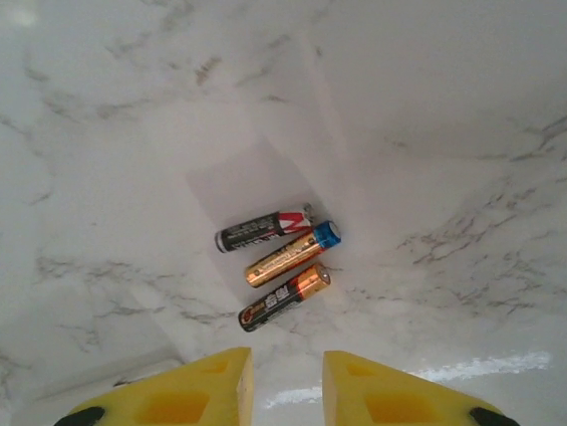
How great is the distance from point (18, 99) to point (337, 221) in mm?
182

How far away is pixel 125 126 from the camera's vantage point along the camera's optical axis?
0.607ft

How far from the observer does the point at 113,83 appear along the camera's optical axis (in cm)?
18.4

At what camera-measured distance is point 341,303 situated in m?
0.158

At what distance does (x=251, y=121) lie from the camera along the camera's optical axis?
0.530ft

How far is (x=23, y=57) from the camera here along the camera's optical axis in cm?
20.3

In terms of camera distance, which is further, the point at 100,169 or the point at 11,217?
the point at 11,217

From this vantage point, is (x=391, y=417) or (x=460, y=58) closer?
(x=391, y=417)

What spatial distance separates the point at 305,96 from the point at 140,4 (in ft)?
0.288

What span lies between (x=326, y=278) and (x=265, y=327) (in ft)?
0.130

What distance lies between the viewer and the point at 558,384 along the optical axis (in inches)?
5.24

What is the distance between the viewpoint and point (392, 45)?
138 millimetres

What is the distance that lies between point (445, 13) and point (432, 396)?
0.120 m

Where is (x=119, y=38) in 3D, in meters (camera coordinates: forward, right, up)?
(0.180, -0.074, 0.079)

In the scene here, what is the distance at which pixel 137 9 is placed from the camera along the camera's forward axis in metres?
0.174

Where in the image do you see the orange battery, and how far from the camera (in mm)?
(286,295), 155 mm

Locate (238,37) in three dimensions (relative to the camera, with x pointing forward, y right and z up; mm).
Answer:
(159, -18, 70)

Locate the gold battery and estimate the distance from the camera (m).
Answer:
[293,252], 0.152 m

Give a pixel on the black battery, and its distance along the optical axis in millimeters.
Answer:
(263,231), 156 millimeters
